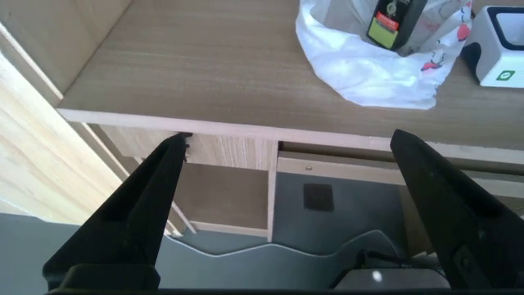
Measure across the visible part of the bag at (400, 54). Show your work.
Actual span ≈ 22.1 cm
Edges: (305, 54), (458, 54)
Span in the image = 458 − 305 = 153 px
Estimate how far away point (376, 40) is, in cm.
46.4
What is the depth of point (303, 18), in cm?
36.9
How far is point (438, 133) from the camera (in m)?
0.366
